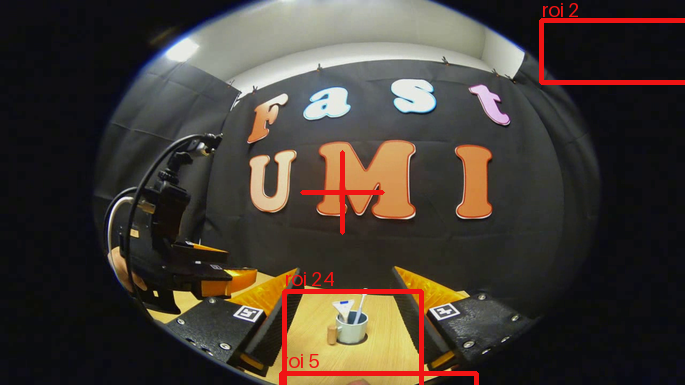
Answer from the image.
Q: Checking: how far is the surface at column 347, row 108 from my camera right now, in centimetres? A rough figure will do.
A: 64
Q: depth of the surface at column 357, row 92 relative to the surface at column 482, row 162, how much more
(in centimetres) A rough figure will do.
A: 19
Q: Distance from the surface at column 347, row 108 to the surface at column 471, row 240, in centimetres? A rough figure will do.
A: 76
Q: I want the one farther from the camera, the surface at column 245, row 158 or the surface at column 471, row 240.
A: surface at column 245, row 158
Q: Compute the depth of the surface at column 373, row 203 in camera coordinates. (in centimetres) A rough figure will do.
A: 57
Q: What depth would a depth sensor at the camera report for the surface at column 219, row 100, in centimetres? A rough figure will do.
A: 75
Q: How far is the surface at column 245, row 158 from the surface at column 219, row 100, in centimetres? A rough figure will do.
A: 63
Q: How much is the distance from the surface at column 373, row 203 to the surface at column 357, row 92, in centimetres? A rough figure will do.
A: 57
